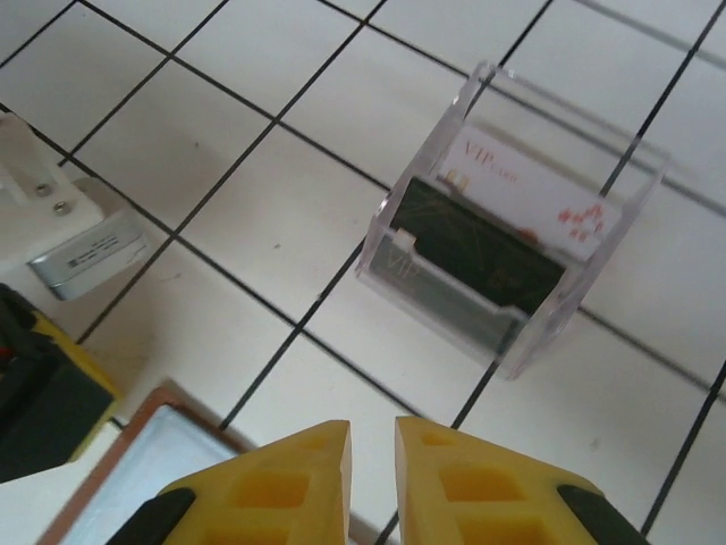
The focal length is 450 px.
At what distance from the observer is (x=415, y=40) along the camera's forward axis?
311mm

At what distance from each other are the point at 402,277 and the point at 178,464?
0.149 m

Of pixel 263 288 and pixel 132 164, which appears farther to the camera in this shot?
pixel 132 164

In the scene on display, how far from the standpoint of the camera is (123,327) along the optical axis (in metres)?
0.260

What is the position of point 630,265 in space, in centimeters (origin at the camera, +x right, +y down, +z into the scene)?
(15.3, -0.7, 25.5)

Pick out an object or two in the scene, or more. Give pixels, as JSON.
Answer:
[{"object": "clear box", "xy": [511, 226]}]

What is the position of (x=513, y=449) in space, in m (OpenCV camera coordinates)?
(0.077, 0.088, 0.229)

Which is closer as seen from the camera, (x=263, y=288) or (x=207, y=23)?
(x=263, y=288)

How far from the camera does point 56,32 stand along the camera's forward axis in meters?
0.331

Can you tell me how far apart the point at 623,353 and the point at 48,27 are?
45.0 cm

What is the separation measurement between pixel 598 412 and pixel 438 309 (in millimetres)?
98

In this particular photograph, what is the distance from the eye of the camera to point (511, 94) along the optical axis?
11.56 inches

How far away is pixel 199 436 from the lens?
229 millimetres

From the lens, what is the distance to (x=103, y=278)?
180mm

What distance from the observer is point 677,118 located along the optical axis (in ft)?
0.924

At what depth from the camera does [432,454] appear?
7.3 centimetres

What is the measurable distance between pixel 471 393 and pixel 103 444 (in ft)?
0.658
